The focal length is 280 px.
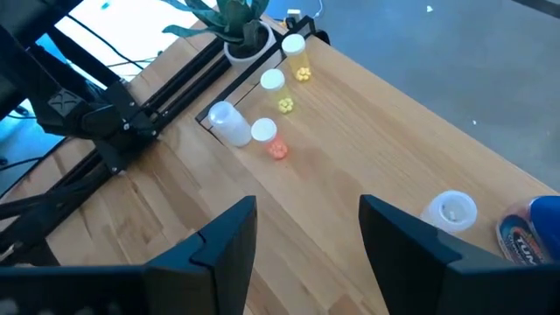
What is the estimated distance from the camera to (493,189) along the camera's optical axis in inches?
10.76

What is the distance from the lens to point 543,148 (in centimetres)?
117.4

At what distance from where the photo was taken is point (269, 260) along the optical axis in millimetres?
455

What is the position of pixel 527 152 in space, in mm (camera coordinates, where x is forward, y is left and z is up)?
(1184, -1022, 22)

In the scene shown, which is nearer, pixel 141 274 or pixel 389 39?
pixel 141 274

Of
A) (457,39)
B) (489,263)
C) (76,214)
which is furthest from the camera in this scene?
(457,39)

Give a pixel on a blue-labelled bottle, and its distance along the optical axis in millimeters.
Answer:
(529, 232), 203 millimeters

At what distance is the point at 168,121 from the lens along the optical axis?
602 mm

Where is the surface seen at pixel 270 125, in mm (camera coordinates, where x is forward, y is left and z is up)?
(296, 15, 34)

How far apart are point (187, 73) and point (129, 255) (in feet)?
1.28

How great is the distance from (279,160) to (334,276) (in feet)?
0.69

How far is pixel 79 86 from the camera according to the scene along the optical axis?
0.65 meters

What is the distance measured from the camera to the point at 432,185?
11.39 inches

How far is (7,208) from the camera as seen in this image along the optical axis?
0.49 meters

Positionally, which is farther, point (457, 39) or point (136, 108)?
point (457, 39)

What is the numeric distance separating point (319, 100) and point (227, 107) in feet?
0.39

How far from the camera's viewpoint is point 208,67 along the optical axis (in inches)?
24.30

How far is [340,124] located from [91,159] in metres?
0.55
